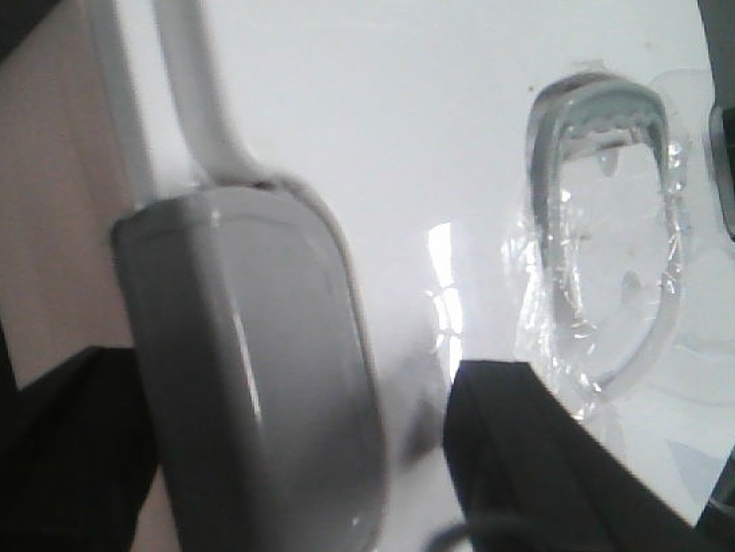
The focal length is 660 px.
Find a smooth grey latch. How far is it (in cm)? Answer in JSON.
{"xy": [245, 409], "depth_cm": 8.4}
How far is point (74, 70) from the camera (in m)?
0.126
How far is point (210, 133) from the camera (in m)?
0.090
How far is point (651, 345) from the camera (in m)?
0.199
